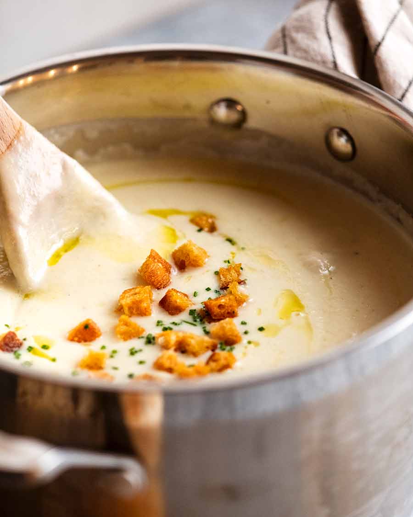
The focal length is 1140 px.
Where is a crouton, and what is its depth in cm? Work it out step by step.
Pixel: (186, 342)
Opposite edges: (156, 338), (216, 347)
Size in the image = √((216 - 156)² + (347 - 338)²) = 61 px
Real size ≈ 2.0 cm
Distance = focal length × real size / size in the image = 1140 × 2.0 / 61 = 37.4 cm
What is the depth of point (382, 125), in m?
0.42
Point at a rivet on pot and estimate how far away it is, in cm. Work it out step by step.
Pixel: (227, 112)
Opposite edges: (209, 108), (246, 117)
Size in the image = √((246 - 209)² + (117 - 108)²) = 38 px
Real size ≈ 1.5 cm
Distance = focal length × real size / size in the image = 1140 × 1.5 / 38 = 45.0 cm
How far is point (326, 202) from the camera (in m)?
0.46
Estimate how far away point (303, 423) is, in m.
0.31
